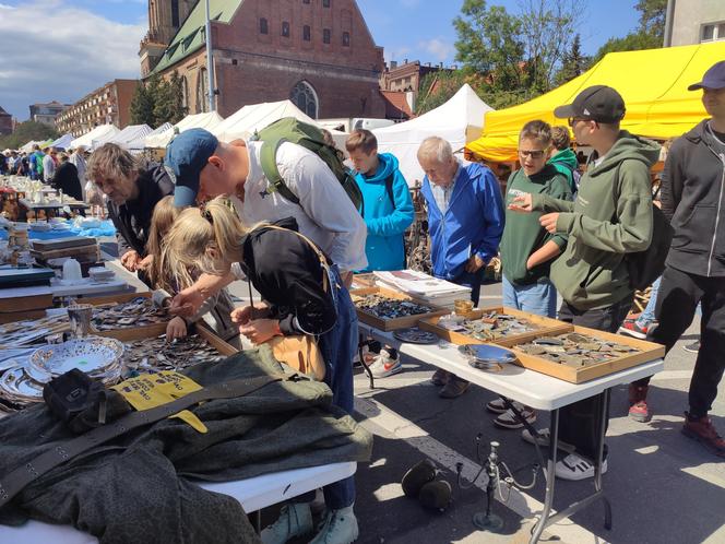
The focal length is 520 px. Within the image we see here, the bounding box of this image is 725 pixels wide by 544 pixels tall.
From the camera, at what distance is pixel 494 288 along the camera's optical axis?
6547mm

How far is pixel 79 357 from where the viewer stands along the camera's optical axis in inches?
70.1

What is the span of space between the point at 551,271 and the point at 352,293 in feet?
3.44

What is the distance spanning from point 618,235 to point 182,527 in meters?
1.90

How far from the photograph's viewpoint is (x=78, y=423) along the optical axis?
1.23 m

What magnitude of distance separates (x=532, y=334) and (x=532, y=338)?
0.01 meters

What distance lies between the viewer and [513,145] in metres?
6.77

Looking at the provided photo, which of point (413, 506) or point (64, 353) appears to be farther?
point (413, 506)

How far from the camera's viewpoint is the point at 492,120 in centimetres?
695

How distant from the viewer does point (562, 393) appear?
1.70m

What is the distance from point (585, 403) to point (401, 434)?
1.10 metres

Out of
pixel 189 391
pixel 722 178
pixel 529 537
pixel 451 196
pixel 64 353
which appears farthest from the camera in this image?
pixel 451 196

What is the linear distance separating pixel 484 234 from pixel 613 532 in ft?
5.68

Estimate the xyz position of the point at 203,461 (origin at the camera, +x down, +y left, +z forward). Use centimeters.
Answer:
(46, 38, 124)

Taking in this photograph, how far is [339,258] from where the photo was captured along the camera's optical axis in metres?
2.05

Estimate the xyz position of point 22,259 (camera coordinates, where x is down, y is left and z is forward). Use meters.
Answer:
(-0.09, 2.43, 3.69)

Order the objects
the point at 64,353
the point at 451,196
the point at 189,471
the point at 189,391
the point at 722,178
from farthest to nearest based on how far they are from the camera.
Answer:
1. the point at 451,196
2. the point at 722,178
3. the point at 64,353
4. the point at 189,391
5. the point at 189,471

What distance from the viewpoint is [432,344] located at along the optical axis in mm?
2180

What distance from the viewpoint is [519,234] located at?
2947 millimetres

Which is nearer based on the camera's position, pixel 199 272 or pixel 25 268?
pixel 199 272

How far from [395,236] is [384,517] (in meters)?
1.85

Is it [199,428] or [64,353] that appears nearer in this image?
[199,428]

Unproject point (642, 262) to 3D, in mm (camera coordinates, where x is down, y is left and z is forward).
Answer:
(-42, -1264, 2328)
